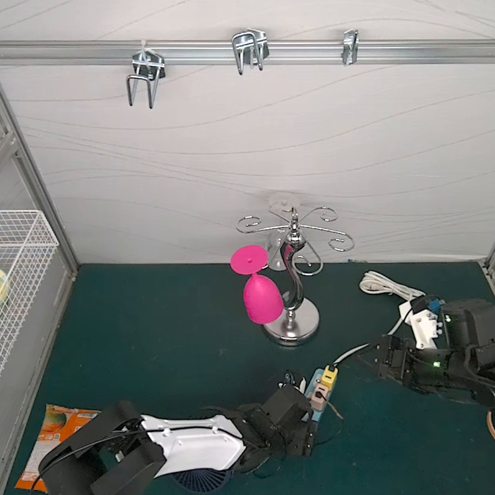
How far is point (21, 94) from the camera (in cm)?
90.4
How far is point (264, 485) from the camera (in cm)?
86.1
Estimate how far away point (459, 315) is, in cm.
58.9
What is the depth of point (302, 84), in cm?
89.7
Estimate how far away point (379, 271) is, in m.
1.210
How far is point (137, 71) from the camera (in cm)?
80.1
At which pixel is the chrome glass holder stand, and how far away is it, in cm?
(293, 254), 93.5 cm
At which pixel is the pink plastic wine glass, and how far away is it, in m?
(262, 300), 0.933 m
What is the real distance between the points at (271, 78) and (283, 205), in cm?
25.3
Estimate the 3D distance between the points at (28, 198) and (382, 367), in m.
0.912
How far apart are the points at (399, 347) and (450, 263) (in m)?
0.661
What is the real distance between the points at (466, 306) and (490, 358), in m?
0.074
